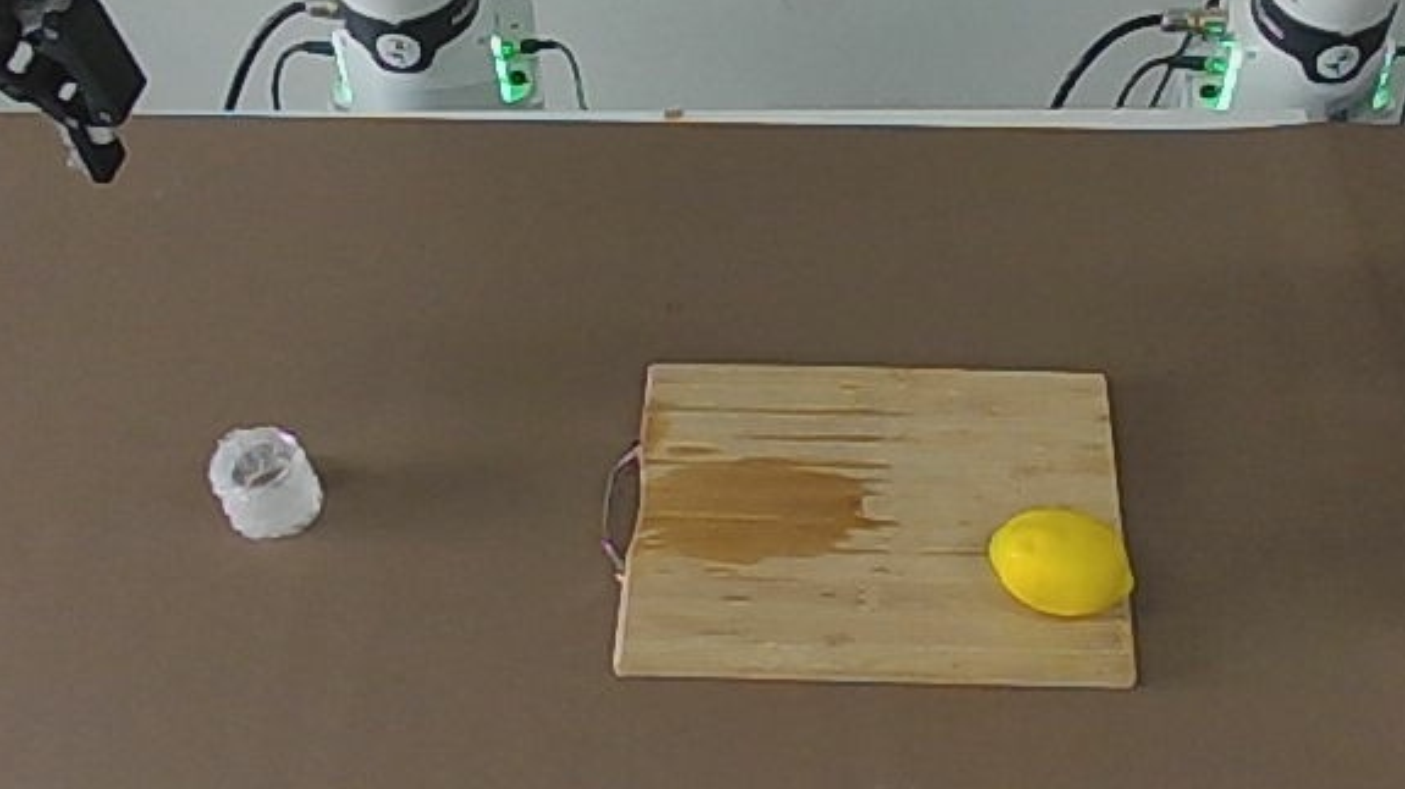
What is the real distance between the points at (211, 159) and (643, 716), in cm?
61.9
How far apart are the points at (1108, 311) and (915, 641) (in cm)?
32.8
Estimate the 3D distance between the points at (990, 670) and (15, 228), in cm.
83.0
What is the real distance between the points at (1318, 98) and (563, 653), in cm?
83.1
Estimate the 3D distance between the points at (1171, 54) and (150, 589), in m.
1.00
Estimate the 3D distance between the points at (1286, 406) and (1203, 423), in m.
0.06
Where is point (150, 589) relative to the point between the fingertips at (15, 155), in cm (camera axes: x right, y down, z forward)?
-6.3, 24.0, 27.7
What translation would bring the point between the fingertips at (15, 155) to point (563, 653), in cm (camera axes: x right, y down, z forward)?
21.2, 27.9, 25.6
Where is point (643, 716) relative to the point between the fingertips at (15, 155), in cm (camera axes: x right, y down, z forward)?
26.7, 31.4, 23.0
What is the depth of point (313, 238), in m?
1.17
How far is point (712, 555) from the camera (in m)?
0.99
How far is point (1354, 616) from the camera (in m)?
0.98
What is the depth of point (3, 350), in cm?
110.4
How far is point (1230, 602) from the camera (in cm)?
99.2
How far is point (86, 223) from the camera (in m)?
1.17
